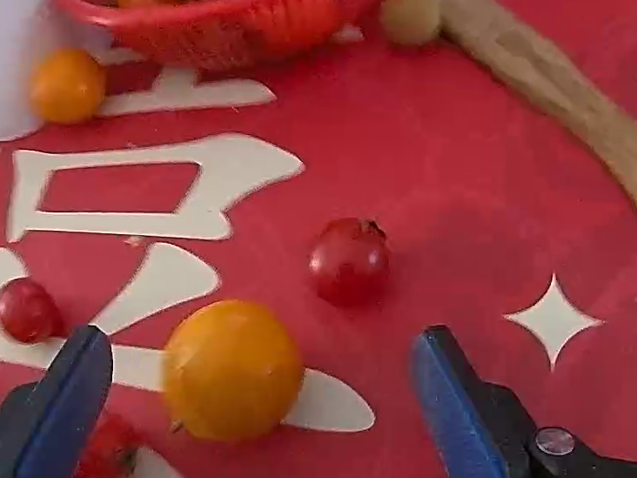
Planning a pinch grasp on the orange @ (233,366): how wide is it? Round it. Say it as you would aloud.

Three centimetres

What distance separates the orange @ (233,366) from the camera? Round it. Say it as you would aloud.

Eleven centimetres

